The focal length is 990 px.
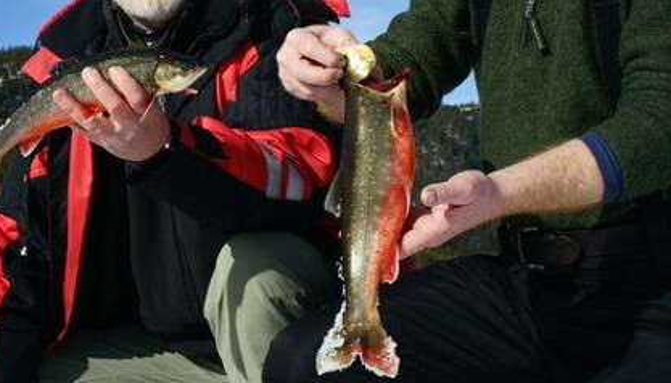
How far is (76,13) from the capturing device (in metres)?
3.96

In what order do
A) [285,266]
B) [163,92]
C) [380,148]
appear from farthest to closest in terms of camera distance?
[285,266]
[163,92]
[380,148]

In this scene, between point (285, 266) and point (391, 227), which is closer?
point (391, 227)

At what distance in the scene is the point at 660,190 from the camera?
3198 millimetres

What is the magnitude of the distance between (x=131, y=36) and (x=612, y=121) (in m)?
2.09

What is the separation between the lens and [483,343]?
336 cm

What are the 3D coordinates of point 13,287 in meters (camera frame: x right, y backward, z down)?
(-1.21, -3.63, 0.36)

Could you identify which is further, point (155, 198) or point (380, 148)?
point (155, 198)

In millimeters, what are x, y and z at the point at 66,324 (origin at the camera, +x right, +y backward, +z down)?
(-1044, -3772, 517)

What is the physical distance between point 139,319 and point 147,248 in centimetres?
43

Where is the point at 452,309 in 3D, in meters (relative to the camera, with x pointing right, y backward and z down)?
(0.39, -3.42, 0.40)

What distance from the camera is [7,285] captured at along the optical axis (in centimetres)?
363

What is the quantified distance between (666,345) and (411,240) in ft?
3.65

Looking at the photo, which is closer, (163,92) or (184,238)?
(163,92)

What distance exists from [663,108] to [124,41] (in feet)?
7.13

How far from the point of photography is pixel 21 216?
364 cm

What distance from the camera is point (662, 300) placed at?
3.21 meters

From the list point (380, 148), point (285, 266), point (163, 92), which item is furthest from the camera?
point (285, 266)

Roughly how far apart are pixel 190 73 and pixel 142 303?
123 centimetres

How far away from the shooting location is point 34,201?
3.65 m

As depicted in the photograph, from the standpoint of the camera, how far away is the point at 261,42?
373cm

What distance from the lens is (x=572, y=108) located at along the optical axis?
3.22 metres

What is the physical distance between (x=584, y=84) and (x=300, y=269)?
110 centimetres
